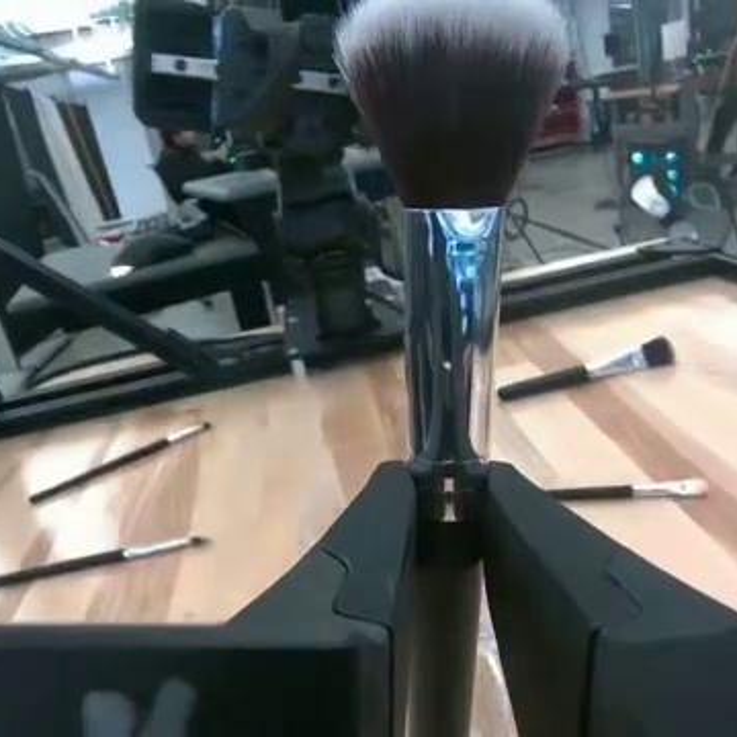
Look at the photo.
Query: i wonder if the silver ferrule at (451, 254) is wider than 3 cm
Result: No.
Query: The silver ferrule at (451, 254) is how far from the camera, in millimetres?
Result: 89 mm.
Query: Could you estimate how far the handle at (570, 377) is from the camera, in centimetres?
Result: 48.4 cm.
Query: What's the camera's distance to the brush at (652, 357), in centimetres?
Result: 48.7 cm.
